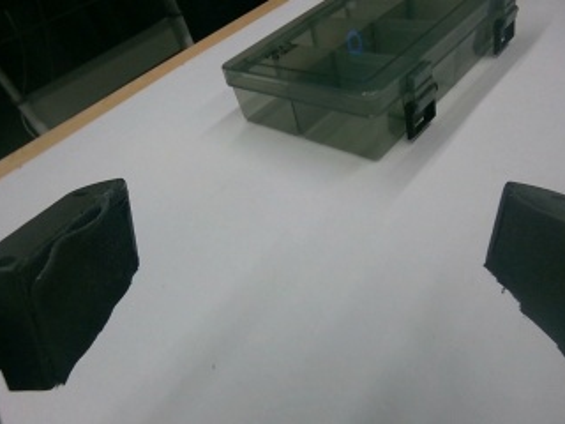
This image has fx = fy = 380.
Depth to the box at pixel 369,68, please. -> Estimated at 22.7 cm.
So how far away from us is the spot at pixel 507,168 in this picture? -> 20.3 cm, roughly.
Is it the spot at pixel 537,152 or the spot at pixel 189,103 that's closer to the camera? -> The spot at pixel 537,152, it seems.
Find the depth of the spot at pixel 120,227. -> Maybe 8.6 cm.
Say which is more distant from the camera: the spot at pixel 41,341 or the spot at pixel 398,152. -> Probably the spot at pixel 398,152.
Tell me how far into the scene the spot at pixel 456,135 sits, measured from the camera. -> Depth: 23.4 cm.
